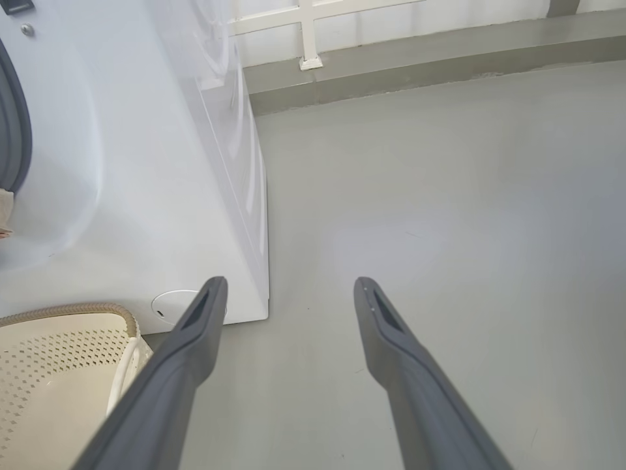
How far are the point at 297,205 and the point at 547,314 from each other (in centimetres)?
46.5

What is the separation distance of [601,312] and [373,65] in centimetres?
82.7

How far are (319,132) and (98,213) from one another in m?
0.683

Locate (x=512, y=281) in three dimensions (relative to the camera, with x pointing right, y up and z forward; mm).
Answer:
(314, -72, 527)

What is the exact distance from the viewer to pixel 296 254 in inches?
23.96

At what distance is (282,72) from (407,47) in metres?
0.406

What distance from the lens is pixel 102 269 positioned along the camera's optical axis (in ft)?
1.218

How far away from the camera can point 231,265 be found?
0.398m

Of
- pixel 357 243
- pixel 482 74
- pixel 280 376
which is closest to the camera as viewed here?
pixel 280 376

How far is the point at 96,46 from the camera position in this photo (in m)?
0.206

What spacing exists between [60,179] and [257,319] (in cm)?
33.0

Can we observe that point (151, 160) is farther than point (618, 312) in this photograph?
No

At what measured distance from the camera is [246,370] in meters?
0.468

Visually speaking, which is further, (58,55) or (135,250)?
(135,250)

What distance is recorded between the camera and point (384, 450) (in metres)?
0.385

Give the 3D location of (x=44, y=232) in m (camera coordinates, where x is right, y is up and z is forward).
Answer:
(-0.311, 0.003, 0.336)

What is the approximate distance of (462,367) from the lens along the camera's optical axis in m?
0.443

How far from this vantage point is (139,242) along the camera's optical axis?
0.347m

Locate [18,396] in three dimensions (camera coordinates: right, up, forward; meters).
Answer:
(-0.456, -0.253, 0.437)

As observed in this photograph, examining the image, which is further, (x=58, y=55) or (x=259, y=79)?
(x=259, y=79)

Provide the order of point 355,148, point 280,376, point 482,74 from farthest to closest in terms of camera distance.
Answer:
1. point 482,74
2. point 355,148
3. point 280,376

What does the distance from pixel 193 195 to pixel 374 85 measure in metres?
0.829

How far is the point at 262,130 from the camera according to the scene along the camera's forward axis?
0.945m
